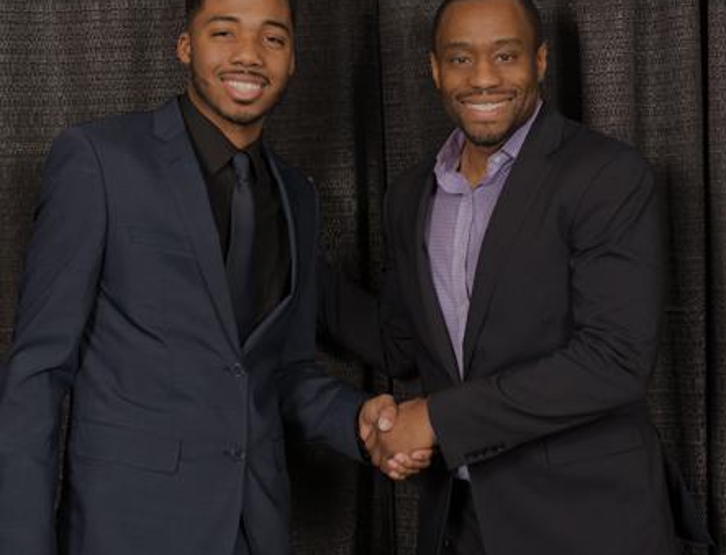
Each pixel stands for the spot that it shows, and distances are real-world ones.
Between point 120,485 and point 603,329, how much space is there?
0.79 meters

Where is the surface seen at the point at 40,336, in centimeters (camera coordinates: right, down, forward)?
(-48, 9, 170)

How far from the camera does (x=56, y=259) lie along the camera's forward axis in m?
1.72

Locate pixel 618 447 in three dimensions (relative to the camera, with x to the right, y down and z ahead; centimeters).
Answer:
(42, 28, 188)

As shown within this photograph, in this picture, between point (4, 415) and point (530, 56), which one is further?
point (530, 56)

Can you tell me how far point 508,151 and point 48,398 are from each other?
87cm

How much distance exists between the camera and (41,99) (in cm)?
227

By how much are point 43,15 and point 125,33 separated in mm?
164

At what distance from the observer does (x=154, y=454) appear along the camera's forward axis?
1730 millimetres

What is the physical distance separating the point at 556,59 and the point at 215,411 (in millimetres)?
1013

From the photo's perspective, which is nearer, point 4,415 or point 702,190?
point 4,415

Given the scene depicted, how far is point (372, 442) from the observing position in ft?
6.62

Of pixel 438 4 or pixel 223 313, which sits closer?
pixel 223 313

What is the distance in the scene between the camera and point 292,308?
6.48 feet

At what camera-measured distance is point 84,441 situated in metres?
1.74

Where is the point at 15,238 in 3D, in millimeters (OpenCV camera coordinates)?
(-692, -78, 2284)

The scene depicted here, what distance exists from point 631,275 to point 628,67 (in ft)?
1.69

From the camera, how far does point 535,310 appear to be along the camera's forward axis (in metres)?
1.89

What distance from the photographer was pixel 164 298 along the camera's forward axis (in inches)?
69.8

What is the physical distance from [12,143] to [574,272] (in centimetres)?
114

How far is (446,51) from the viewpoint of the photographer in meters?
2.01
